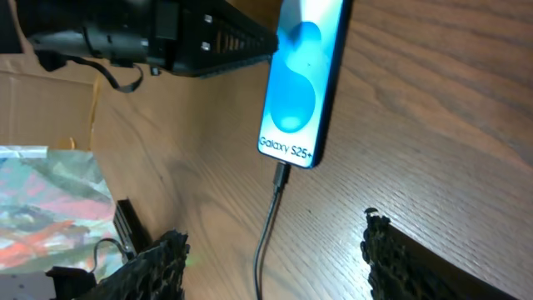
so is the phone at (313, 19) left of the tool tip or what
Nope.
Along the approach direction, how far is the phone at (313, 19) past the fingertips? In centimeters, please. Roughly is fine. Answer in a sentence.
The fingertips would come level with the phone at (313, 19) after a forward move of 19 cm.
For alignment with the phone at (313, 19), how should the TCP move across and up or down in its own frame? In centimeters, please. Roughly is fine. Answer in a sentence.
Aligning the claw with the phone at (313, 19) in the end effector's frame takes 4 cm to the right and 8 cm up.
